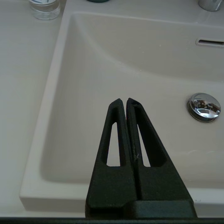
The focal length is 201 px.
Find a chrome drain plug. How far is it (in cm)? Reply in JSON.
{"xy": [204, 107], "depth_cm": 42.4}
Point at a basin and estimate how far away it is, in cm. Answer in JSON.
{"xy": [156, 71], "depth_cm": 46.3}
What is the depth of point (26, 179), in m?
0.199
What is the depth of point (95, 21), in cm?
39.2
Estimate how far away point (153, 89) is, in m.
0.451
